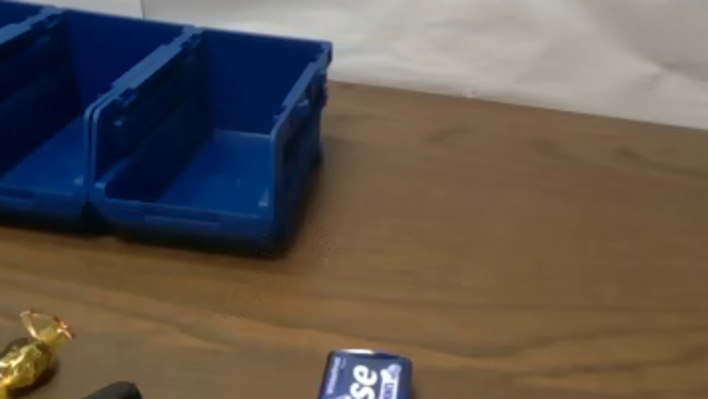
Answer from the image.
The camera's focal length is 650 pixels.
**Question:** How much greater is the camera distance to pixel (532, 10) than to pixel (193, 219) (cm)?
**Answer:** 17.2 cm

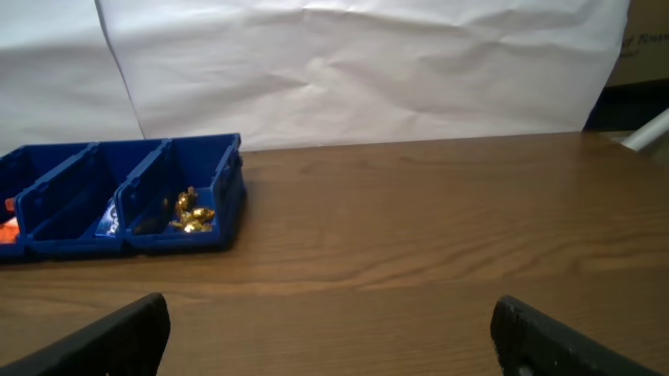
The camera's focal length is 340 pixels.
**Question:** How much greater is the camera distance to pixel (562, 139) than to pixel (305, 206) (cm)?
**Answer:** 16.2 cm

